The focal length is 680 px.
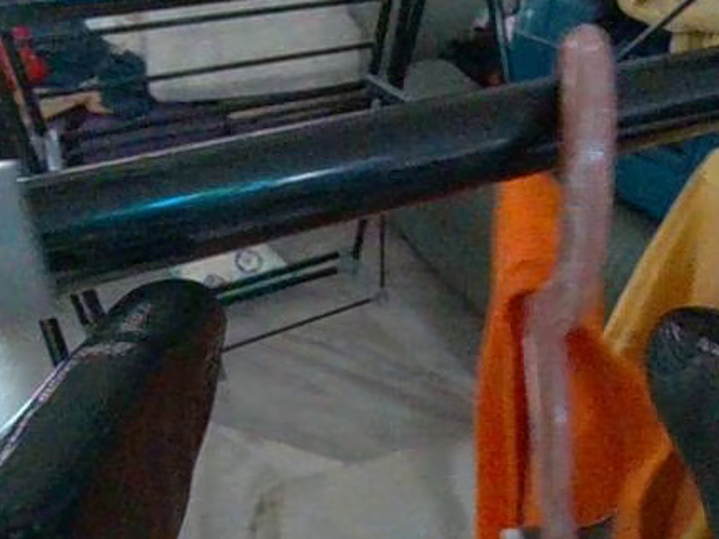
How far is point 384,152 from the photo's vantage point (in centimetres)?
11.3

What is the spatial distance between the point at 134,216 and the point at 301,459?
983 millimetres

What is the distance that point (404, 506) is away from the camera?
0.97m

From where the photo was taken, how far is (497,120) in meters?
0.12

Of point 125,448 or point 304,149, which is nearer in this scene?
point 125,448

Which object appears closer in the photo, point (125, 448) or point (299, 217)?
point (125, 448)

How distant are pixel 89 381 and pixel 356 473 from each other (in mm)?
985

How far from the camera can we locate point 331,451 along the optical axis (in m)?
1.05

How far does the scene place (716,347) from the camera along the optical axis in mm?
81

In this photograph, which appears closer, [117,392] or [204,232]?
[117,392]

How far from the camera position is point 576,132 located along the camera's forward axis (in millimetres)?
110

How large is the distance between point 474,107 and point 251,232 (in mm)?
44

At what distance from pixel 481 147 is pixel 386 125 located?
0.02 meters

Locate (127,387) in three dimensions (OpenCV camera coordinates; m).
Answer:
(-0.025, 0.013, 0.073)

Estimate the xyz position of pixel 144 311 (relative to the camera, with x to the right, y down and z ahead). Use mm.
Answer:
(-29, 6, 93)

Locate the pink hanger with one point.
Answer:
[566,322]

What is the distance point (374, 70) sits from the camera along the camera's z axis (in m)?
1.04

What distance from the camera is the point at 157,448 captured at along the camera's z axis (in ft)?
0.25
